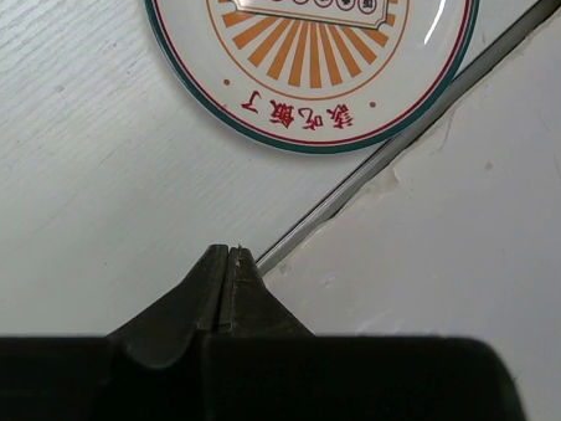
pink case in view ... No
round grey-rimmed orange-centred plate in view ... Yes
